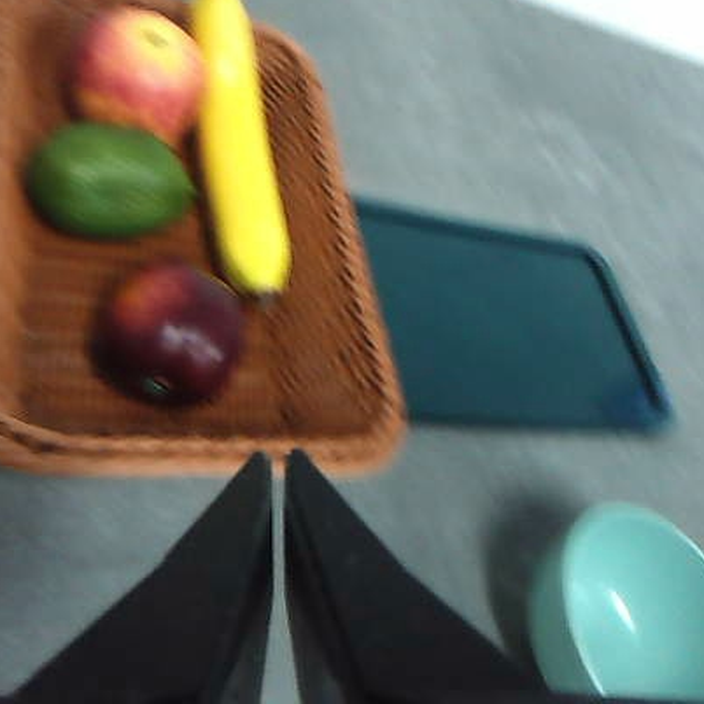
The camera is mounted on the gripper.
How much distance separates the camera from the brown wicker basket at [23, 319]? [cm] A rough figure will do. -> 36cm
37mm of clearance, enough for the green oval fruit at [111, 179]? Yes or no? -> no
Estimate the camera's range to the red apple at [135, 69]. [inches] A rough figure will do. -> 16in
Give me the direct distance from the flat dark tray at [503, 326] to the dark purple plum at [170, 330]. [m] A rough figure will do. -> 0.27m
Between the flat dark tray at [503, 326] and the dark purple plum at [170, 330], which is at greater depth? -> the flat dark tray
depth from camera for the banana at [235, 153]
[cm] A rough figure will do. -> 42cm
